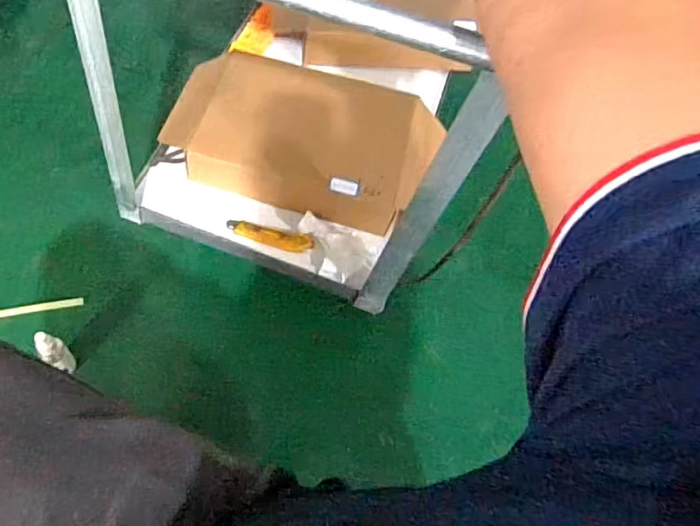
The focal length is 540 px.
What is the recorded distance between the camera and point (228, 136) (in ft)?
2.935

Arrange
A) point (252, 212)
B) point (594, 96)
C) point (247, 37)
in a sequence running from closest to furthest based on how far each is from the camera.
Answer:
point (594, 96) < point (252, 212) < point (247, 37)

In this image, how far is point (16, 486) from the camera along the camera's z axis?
1.358 feet

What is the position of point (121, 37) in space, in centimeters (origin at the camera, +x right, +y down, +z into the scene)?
(-52.9, -52.2, 117.1)

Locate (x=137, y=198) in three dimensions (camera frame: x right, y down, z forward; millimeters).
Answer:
(-363, -111, 878)

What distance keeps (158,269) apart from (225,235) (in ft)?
0.578

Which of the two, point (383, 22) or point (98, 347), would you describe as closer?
point (383, 22)

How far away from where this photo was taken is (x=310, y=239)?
0.897m

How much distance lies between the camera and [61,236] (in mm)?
956

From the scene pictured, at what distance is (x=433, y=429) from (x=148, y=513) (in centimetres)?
50.0

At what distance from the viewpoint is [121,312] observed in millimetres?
961

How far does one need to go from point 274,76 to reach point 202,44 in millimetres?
452

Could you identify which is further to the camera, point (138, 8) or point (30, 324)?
point (138, 8)

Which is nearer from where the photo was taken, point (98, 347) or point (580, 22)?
point (580, 22)

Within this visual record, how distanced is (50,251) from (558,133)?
96.0 cm

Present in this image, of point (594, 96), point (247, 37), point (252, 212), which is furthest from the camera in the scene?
point (247, 37)

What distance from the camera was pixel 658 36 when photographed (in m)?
0.236

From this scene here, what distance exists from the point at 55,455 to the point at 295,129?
2.147ft

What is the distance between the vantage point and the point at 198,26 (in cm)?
125.4

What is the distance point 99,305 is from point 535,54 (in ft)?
2.944

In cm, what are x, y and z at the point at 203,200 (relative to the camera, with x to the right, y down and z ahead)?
(-25.7, -10.9, 91.5)

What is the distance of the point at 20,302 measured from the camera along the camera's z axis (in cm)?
92.3

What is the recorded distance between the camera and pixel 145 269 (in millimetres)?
969
